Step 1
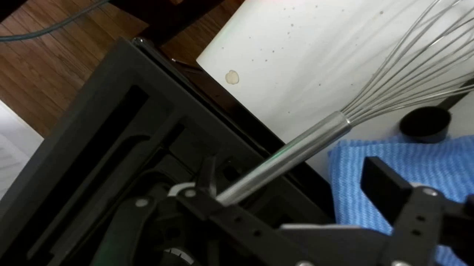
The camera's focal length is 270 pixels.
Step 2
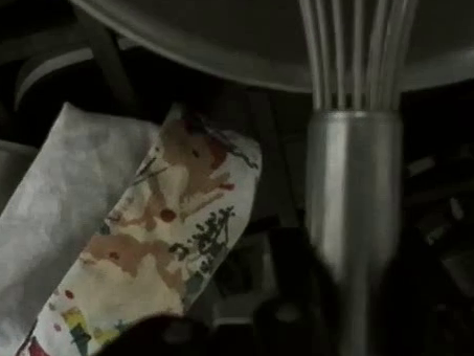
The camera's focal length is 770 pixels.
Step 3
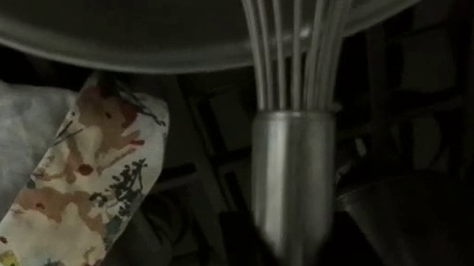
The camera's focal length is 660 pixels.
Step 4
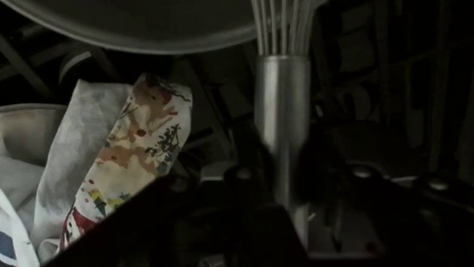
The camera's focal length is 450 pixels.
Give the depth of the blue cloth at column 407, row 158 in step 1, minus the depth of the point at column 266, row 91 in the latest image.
2.7 inches.
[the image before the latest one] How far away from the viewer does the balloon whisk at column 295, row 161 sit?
6.0 inches.
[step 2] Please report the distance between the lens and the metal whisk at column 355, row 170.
5.9 inches.
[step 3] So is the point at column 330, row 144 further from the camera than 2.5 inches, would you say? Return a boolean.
True
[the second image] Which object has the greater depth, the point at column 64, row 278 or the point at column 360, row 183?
The point at column 64, row 278.
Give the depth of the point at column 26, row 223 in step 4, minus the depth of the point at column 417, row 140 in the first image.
3.5 inches.
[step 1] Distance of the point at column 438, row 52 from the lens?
8.8 inches.
